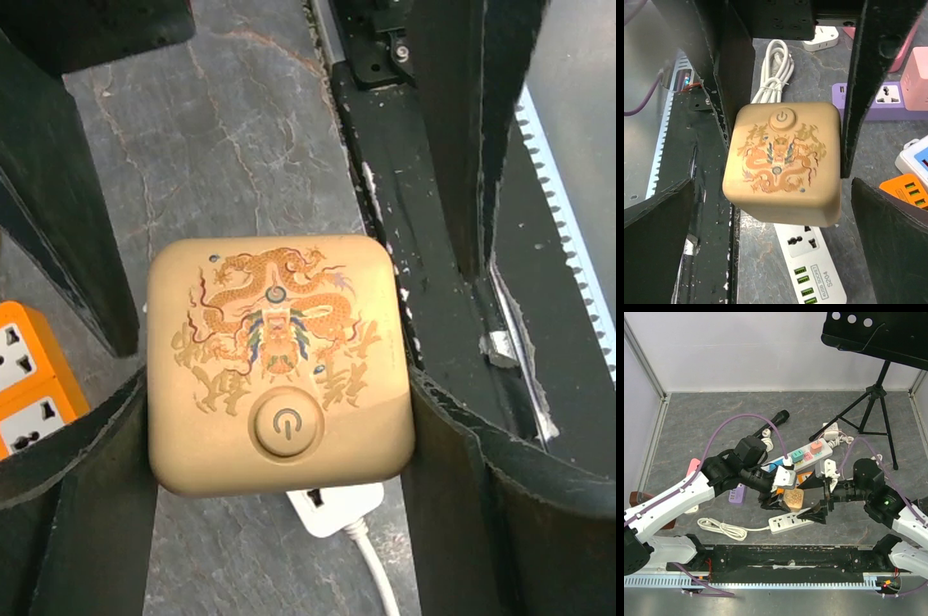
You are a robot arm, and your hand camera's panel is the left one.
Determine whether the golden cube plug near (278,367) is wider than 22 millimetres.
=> yep
